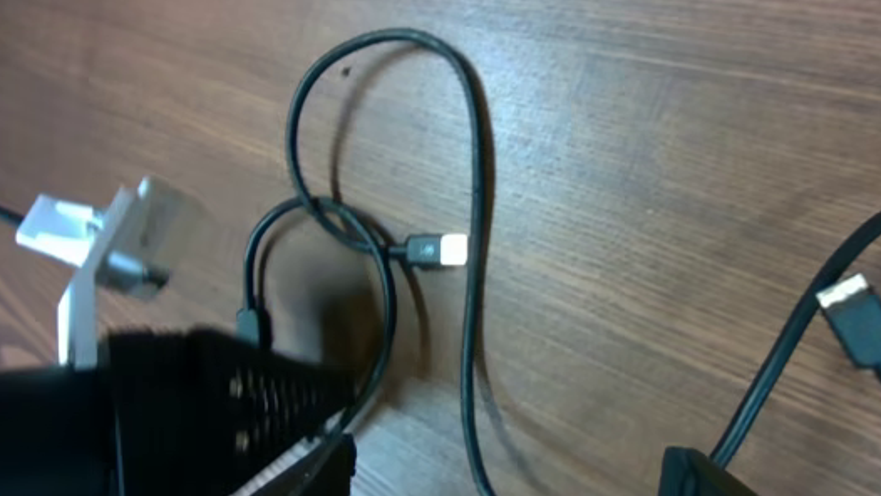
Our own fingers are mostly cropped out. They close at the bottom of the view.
Prompt: Does the black USB plug at (850, 302) sit on the left-hand side of the gripper in this picture? True or false?
Response: false

Prompt: What forward distance along the gripper's pointing direction separates the fingertips from the black USB plug at (850, 302)? Tell me briefly.
Response: About 2.6 in, forward only.

